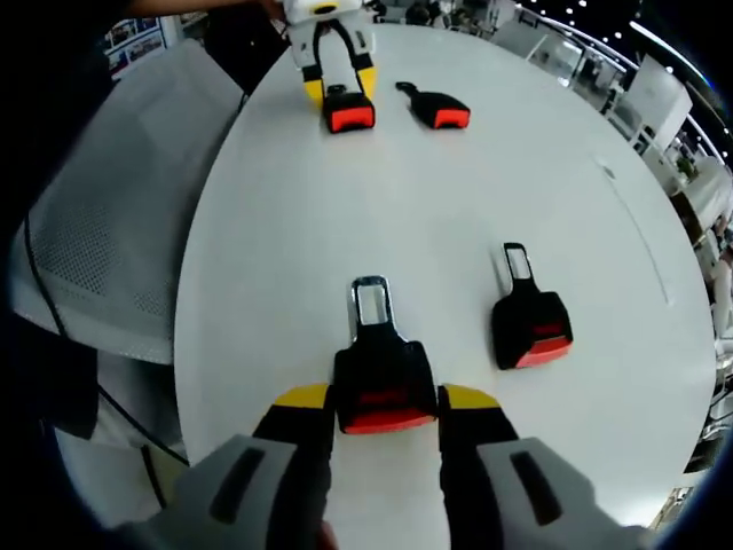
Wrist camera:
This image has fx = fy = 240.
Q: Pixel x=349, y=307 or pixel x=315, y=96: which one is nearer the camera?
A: It looks like pixel x=349, y=307 is nearer.
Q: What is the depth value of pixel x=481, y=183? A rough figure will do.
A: Pixel x=481, y=183 sits about 19 centimetres away.
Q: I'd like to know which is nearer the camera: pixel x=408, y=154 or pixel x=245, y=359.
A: pixel x=245, y=359
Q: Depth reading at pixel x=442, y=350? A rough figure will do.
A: It's about 14 centimetres away.
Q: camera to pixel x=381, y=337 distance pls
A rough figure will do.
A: The camera is 12 centimetres from pixel x=381, y=337.
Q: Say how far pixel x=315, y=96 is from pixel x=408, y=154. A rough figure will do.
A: Approximately 14 centimetres.
